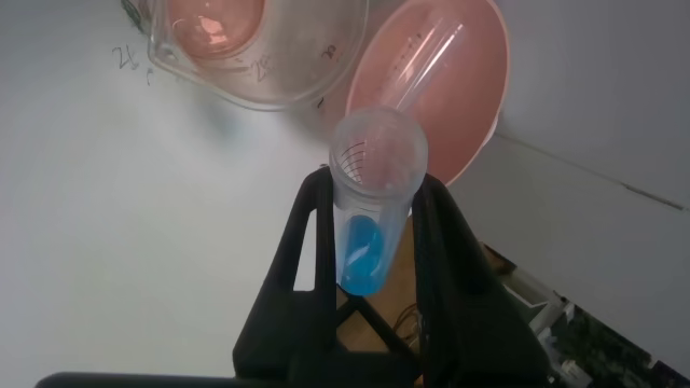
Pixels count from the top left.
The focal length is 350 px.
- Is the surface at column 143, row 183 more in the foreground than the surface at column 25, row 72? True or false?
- false
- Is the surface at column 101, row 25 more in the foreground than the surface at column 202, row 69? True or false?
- true
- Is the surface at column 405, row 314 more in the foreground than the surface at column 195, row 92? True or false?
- false
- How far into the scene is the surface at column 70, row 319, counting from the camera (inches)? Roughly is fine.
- about 10 inches
